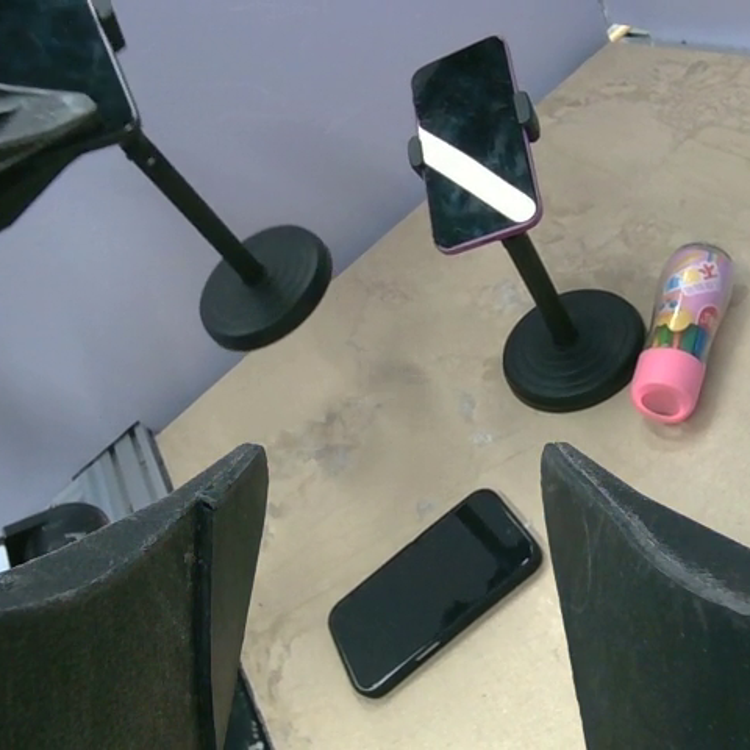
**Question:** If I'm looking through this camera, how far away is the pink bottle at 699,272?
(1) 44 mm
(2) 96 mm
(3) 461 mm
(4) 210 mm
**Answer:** (3) 461 mm

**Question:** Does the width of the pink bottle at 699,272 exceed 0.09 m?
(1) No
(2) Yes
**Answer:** (1) No

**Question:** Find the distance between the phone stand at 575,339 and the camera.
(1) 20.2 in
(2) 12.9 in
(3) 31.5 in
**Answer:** (1) 20.2 in

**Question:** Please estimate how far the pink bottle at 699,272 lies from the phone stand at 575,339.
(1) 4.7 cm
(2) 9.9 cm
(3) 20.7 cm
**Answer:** (2) 9.9 cm

